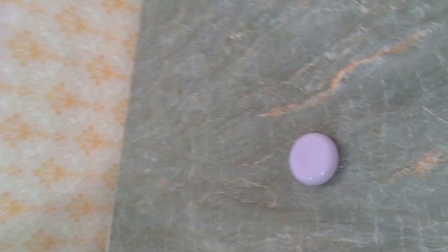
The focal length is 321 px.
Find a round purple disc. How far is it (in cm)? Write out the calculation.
Location: (314, 158)
Edge pixels: (314, 133), (314, 185)
Size in pixels = 185 − 133 = 52 px
True size ≈ 4.8 cm
Distance from the camera = focal length × true size ÷ size in pixels = 321 × 4.8 ÷ 52 = 29.6 cm
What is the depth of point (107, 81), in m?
0.655
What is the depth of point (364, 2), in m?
0.289
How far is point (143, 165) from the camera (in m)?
0.554
